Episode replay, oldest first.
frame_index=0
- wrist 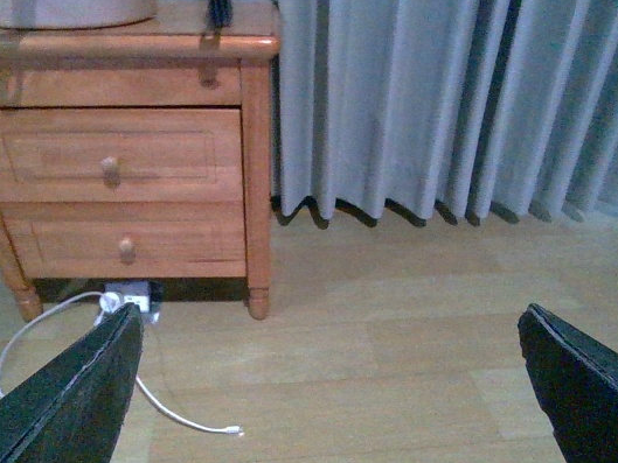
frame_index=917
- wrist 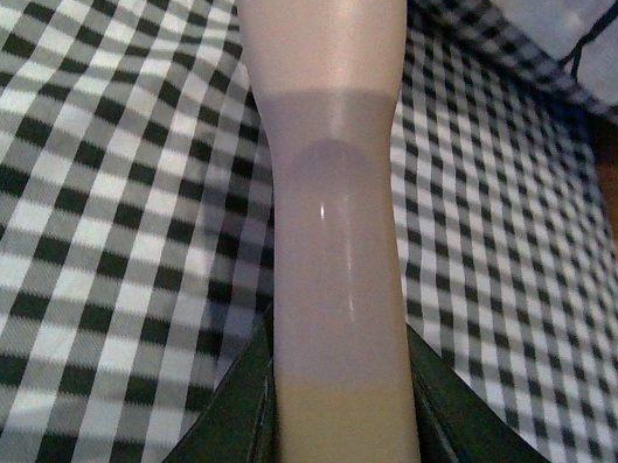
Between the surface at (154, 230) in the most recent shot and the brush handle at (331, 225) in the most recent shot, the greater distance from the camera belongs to the surface at (154, 230) in the most recent shot.
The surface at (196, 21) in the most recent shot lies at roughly 230 millimeters from the camera.
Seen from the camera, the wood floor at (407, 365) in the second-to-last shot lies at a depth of 832 millimeters.
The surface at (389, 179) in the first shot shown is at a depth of 1103 millimeters.
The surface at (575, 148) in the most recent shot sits 402 millimeters from the camera.
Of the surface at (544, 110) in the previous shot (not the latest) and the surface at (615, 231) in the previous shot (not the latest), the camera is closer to the surface at (544, 110) in the previous shot (not the latest).
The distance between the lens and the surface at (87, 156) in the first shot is 667 millimeters.
